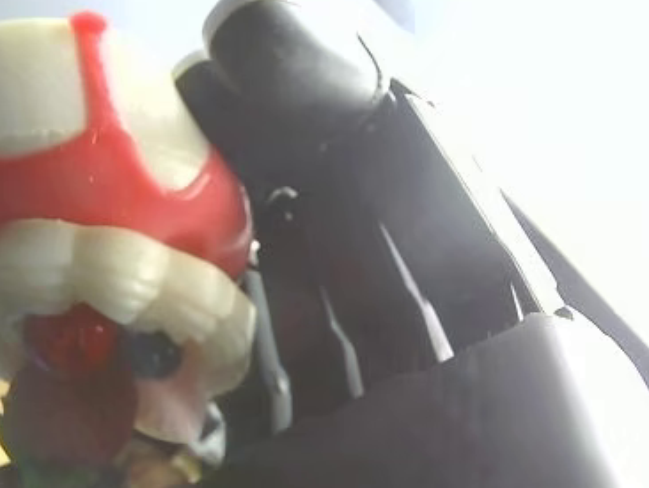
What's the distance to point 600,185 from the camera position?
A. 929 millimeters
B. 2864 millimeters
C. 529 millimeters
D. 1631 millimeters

C

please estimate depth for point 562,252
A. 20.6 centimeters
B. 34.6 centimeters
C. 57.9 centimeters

C

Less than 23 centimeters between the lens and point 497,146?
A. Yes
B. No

B

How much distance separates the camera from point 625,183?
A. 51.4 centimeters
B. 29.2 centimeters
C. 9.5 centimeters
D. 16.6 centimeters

A

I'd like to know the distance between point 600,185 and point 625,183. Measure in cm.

2.0 centimeters

